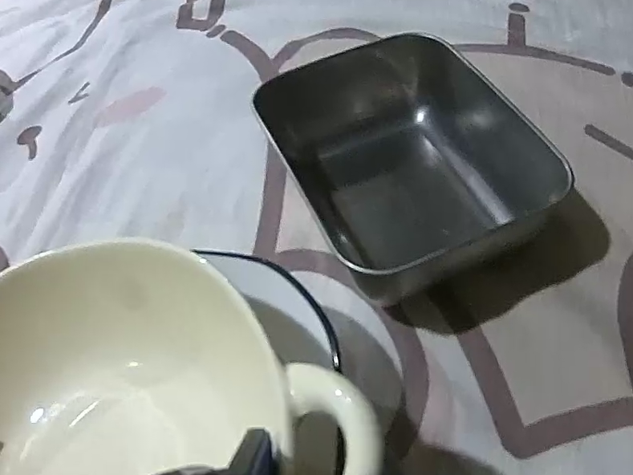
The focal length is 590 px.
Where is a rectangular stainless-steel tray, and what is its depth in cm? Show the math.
Position in the image: (419, 172)
Endpoints: (311, 208), (506, 98)
Apparent span = √((506 − 311)² + (208 − 98)²) = 224 px
True span ≈ 10.7 cm
Depth = focal length × true span / apparent span = 590 × 10.7 / 224 = 28.2 cm
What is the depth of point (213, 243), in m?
0.291
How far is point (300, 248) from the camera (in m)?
0.280
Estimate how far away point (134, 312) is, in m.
0.203
